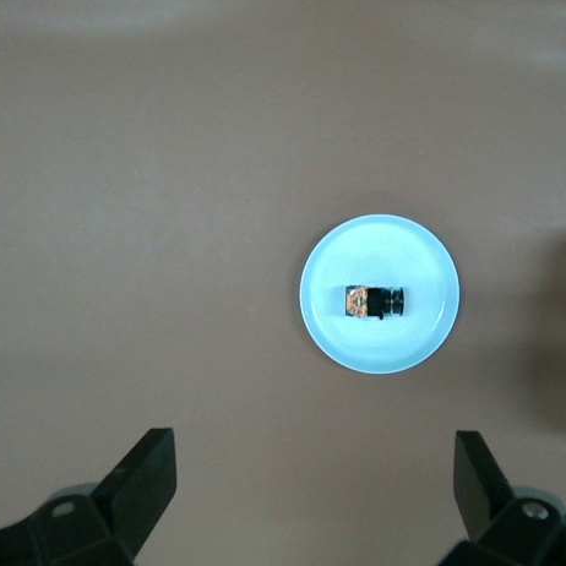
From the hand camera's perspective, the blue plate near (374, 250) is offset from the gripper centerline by 5.9cm up.
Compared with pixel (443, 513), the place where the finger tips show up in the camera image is higher.
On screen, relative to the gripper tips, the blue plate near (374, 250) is higher.
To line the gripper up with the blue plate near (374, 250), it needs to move 4.5cm to the right.
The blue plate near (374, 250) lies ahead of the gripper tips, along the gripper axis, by 40.6cm.
